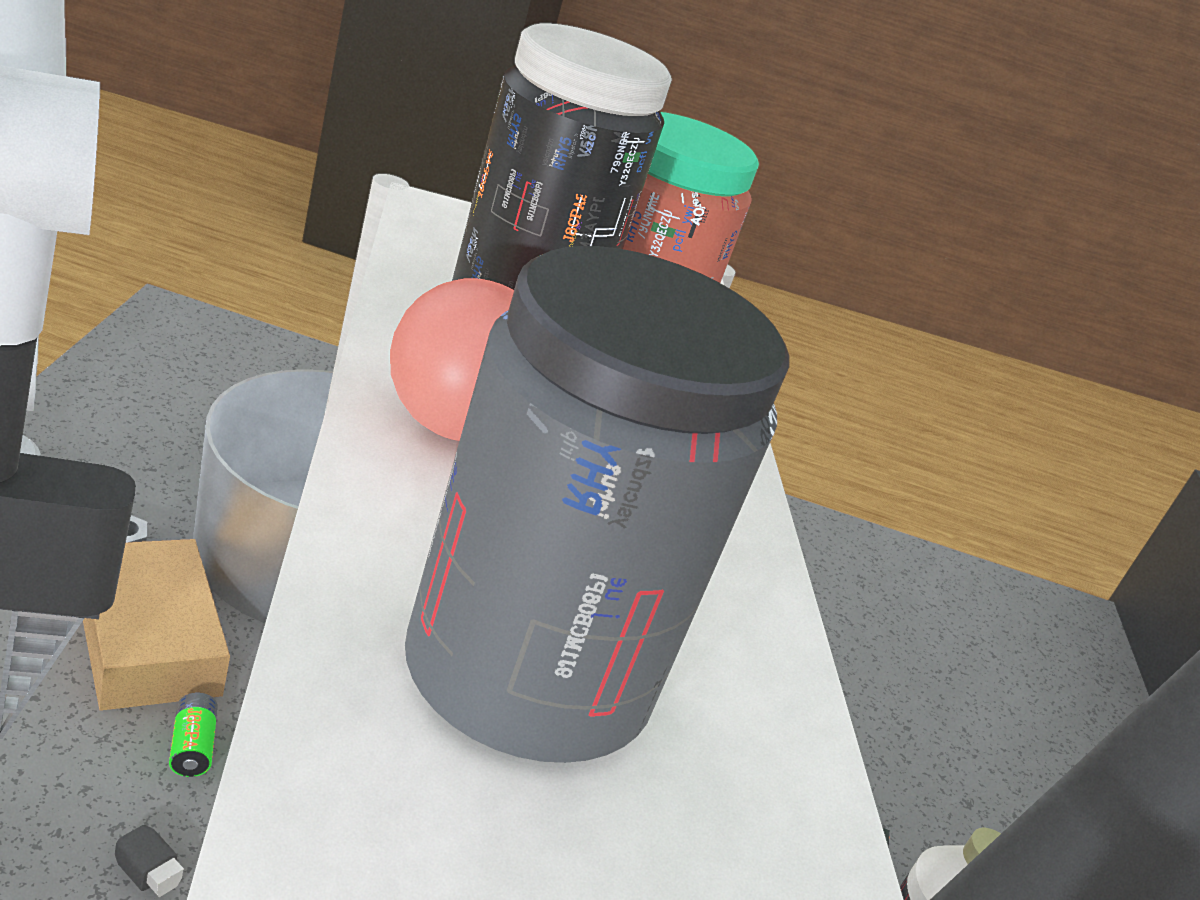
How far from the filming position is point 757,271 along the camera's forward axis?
3487 mm

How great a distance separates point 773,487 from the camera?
1.771ft

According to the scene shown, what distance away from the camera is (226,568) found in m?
0.92

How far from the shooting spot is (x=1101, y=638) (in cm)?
125.1

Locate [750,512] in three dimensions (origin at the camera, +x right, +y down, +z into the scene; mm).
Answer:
(63, 26, 517)

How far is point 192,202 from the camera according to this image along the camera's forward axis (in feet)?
9.48

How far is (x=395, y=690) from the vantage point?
1.224ft

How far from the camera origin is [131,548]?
0.89 metres

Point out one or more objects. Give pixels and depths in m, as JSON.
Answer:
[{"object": "box", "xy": [158, 630], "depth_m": 0.832}, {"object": "plug", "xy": [148, 860], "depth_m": 0.710}]

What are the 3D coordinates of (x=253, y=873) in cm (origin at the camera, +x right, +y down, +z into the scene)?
(-8.7, 10.6, 30.7)

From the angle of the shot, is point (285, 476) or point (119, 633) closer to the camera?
point (119, 633)

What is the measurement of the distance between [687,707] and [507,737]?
76 mm

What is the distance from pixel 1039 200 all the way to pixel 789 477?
1299 mm

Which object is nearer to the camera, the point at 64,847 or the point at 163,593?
the point at 64,847

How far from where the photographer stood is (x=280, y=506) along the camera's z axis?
2.836 ft

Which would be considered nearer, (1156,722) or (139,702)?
(1156,722)

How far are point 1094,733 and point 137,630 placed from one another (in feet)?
2.70

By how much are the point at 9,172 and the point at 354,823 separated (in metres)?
0.26
